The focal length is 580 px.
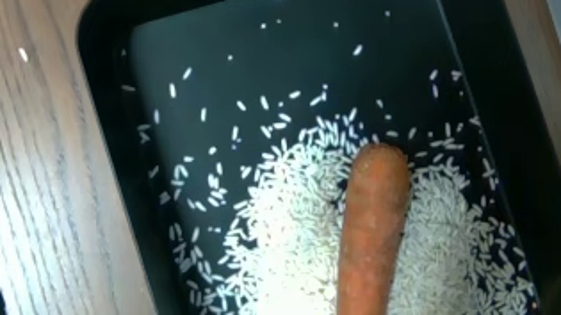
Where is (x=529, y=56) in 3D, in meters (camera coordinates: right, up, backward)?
(0.130, 0.053, -0.300)

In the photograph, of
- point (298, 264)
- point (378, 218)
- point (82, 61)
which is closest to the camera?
point (82, 61)

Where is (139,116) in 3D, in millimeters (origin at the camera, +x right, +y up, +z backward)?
(-67, 20, -272)

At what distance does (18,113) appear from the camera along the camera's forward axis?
26.7 centimetres

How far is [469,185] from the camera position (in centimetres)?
29.5

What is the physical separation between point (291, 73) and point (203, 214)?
0.261 ft

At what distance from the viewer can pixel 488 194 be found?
297 mm

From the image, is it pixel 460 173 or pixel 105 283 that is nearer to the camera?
pixel 105 283

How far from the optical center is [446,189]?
0.293m

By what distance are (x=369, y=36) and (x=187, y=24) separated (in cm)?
9.1

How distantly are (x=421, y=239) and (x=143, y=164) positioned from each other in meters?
0.140

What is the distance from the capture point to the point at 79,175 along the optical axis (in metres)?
0.271

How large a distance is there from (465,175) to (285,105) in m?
0.098

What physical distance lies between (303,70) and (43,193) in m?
0.136

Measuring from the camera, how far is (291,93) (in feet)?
0.926

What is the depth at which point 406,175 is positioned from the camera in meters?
0.268

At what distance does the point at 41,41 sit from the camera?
0.879ft

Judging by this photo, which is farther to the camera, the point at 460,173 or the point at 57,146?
the point at 460,173

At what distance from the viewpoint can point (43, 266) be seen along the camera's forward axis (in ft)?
0.882

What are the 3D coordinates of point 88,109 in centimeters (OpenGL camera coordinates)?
(-9.1, 2.3, -27.1)

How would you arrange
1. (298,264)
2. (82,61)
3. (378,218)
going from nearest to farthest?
(82,61), (378,218), (298,264)

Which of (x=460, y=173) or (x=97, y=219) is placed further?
(x=460, y=173)
